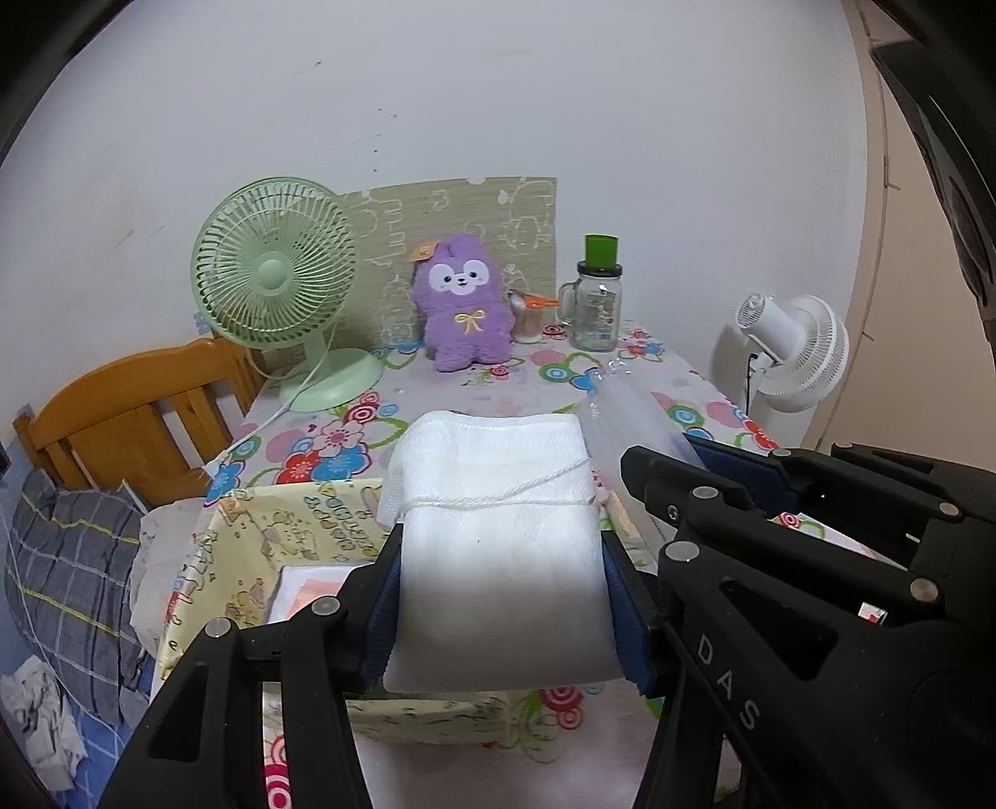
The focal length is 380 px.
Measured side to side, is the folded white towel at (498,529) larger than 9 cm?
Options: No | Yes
No
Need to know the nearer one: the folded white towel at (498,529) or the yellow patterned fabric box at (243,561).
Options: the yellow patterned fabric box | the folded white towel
the folded white towel
